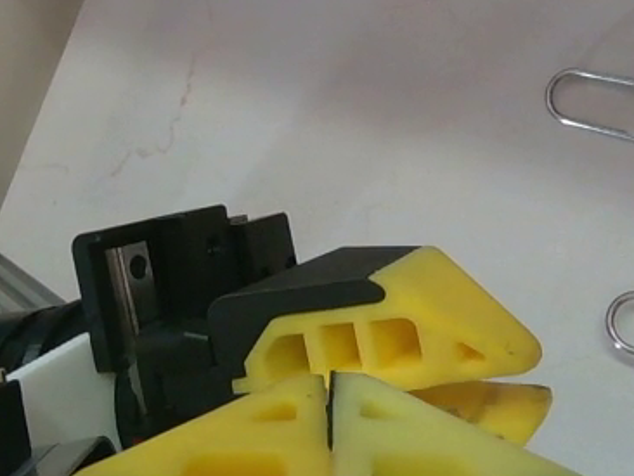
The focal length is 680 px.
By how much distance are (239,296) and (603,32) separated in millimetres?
296

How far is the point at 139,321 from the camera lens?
0.17 metres

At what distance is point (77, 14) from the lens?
708 millimetres

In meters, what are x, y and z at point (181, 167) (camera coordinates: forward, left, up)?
(0.532, 0.107, 0.056)

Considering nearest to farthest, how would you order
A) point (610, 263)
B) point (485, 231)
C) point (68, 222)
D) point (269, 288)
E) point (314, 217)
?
point (269, 288) → point (610, 263) → point (485, 231) → point (314, 217) → point (68, 222)

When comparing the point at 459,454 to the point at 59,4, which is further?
the point at 59,4

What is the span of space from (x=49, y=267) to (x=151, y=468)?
0.58m

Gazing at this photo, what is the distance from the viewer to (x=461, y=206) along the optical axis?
0.39 metres

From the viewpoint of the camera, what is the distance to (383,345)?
0.15 m

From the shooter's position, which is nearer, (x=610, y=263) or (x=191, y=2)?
(x=610, y=263)

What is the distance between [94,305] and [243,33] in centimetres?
39.2

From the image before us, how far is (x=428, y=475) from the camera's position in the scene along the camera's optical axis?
0.07 meters

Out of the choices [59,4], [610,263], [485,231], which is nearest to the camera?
[610,263]

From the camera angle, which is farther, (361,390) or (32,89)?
(32,89)

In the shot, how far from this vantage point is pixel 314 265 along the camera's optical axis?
0.17 metres

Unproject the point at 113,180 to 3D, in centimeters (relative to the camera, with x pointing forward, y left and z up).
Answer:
(57.5, 17.2, 4.9)

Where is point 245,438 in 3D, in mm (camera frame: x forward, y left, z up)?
(75, 8, -21)

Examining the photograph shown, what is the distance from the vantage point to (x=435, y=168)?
40.4 cm

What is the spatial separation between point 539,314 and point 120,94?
1.341ft

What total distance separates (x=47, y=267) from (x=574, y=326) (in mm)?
451

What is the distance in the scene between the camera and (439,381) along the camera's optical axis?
0.15m

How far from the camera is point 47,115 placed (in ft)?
2.14
